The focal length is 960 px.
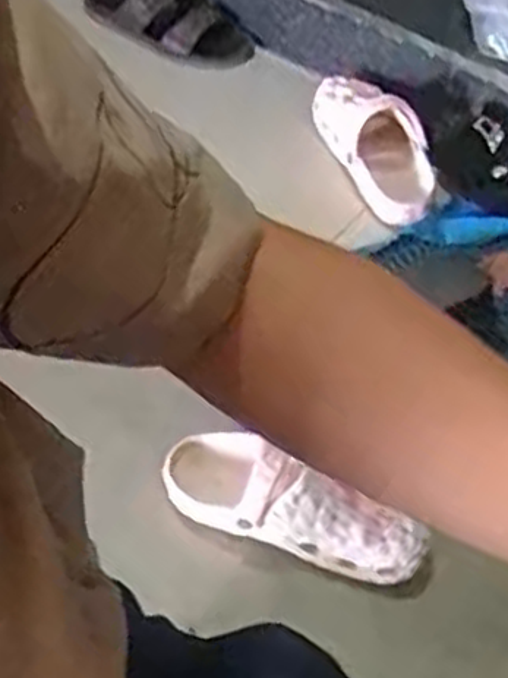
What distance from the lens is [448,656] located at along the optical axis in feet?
2.844

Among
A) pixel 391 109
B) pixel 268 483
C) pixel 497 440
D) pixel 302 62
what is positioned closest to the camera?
pixel 497 440

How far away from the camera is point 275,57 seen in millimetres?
1437

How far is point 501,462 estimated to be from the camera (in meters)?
0.337

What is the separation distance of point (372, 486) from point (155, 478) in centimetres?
62.2

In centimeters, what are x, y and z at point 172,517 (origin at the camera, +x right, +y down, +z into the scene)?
(-8.2, 18.1, 96.2)

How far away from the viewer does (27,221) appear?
0.297 metres

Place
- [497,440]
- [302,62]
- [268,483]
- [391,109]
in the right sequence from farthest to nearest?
[302,62] → [391,109] → [268,483] → [497,440]

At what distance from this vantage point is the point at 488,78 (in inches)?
49.48

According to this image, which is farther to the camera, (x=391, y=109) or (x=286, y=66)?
(x=286, y=66)

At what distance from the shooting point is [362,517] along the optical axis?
0.873m

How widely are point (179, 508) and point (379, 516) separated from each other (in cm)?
20.0

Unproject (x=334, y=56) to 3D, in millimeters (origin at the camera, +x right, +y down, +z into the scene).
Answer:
(115, -397, 1366)

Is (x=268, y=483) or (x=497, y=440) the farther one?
(x=268, y=483)

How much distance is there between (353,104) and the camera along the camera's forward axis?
1.279m

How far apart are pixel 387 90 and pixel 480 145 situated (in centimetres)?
14.8

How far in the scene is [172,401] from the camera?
0.963m

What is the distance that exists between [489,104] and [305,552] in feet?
2.267

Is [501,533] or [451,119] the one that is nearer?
[501,533]

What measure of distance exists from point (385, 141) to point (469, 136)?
10.9 cm

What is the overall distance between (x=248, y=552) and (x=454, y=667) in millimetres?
225

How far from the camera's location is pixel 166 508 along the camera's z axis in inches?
37.89

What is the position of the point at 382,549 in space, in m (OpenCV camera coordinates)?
(0.119, 0.195, 0.870)
